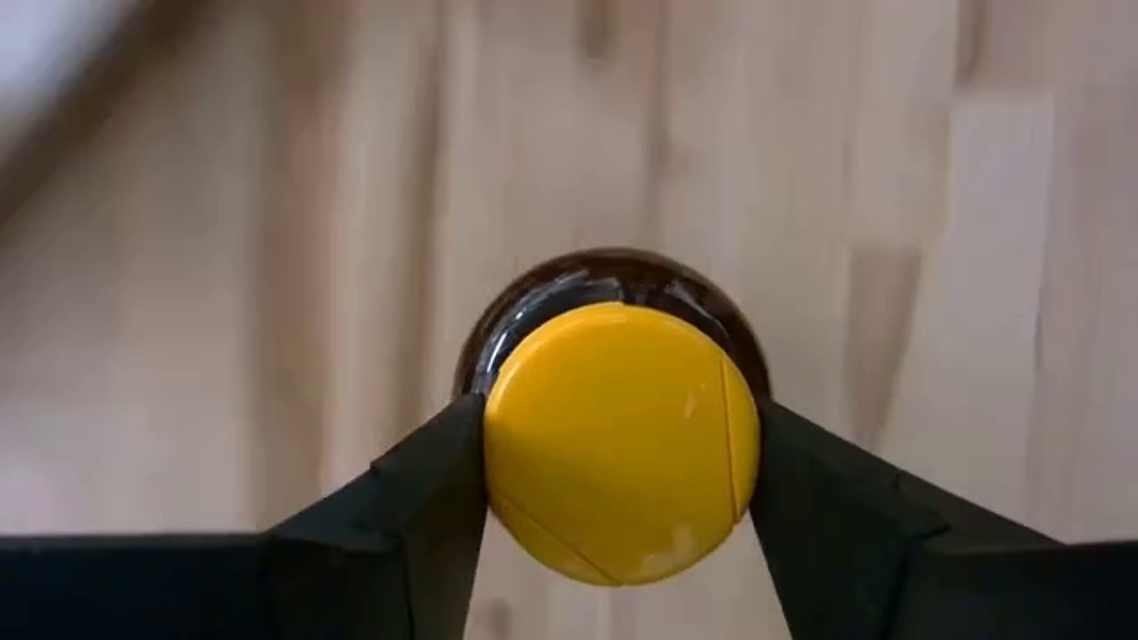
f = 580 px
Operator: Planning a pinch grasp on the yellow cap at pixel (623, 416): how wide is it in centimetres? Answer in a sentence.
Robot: I'd put it at 4.2 cm.
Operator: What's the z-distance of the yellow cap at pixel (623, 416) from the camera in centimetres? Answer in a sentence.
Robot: I'd estimate 8.6 cm.
